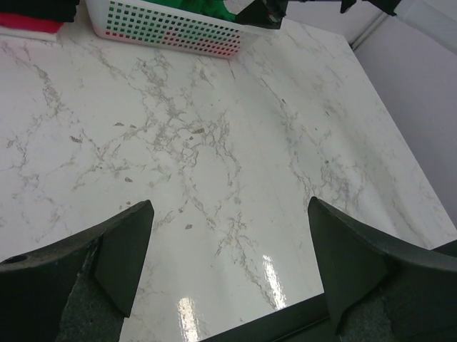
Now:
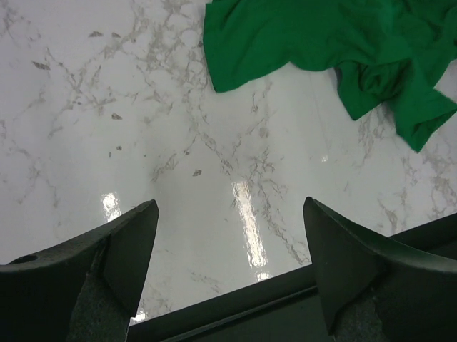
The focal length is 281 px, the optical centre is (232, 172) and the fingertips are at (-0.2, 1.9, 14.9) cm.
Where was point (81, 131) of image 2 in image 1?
[100, 188]
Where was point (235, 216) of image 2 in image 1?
[219, 263]
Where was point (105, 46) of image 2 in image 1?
[124, 132]
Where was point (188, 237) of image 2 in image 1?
[180, 280]
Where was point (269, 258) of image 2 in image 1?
[248, 302]
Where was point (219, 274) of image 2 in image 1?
[207, 316]
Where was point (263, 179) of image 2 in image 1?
[239, 235]
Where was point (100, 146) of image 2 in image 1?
[113, 200]
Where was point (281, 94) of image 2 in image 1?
[248, 174]
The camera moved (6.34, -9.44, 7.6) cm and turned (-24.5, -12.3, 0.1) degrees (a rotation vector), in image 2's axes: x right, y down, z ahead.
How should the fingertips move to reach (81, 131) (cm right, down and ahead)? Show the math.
Match in image 1: (100, 188)
Lens distortion: small
With the camera's turn undone = (100, 188) rotated by (24.5, 12.3, -0.1) degrees = (162, 66)
Disparity in x = 162 - 81 = 81 px
Pixels from centre = 162 - 232 = -70 px
Depth = (focal length · move right - pixels from centre · move ahead) / disparity = (281 · 6.34 - (-70) · 7.6) / 81 = (1781.54 - (-532)) / 81 = 2313.54 / 81 = 28.6 cm
Right of the camera ≈ -15.6 cm
Down from the camera ≈ -4.2 cm
From the fingertips = (right, down, depth) - fingertips = (-15.6, -4.2, 28.6) - (-0.2, 1.9, 14.9) = (-15.4, -6.1, 13.7) cm
Between the fingers? no
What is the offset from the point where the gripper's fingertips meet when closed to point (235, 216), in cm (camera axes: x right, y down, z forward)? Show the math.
Match in image 1: (219, 263)
Lens distortion: small
With the camera's turn undone = (219, 263) rotated by (24.5, 12.3, -0.1) degrees = (280, 140)
Disparity in y = 140 - 216 = -76 px
Pixels from centre = 140 - 172 = -32 px
Depth = (focal length · move down - pixels from centre · move ahead) / disparity = (281 · (-9.44) - (-32) · 7.6) / (-76) = (-2652.64 - (-243.2)) / (-76) = -2409.44 / (-76) = 31.7 cm
Right of the camera = (x - centre x) · depth / focal length = (235 - 232) · 31.7 / 281 = 0.3 cm
Down from the camera = (y - centre y) · depth / focal length = (216 - 172) · 31.7 / 281 = 5.0 cm
From the fingertips = (right, down, depth) - fingertips = (0.3, 5.0, 31.7) - (-0.2, 1.9, 14.9) = (0.5, 3.1, 16.8) cm
Between the fingers? no
